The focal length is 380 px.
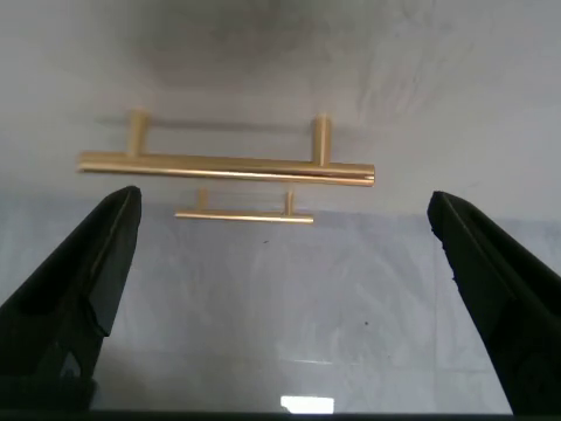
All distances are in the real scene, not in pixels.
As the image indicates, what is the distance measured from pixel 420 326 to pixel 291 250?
23.0cm

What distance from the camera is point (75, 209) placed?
58.9 cm

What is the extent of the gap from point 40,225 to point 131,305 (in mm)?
195

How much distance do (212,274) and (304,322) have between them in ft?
0.52

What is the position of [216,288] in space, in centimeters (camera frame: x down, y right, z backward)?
(12.0, -9.9, -58.5)

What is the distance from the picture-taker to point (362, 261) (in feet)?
1.98

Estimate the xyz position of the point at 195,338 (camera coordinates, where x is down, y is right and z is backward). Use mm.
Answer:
(195, -129, -575)

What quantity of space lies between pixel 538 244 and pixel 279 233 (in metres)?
0.41

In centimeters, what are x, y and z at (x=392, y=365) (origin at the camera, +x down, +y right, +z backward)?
(23.7, 16.9, -59.0)

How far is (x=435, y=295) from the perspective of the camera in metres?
0.61

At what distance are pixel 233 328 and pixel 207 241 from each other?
0.14 metres

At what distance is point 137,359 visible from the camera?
56.6 cm

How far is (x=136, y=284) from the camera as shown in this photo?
0.58 meters

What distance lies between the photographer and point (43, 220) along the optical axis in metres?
0.58

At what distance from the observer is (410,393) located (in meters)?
0.59

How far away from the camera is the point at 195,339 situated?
0.57m

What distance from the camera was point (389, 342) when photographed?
1.947 ft

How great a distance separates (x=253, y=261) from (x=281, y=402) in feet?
0.71
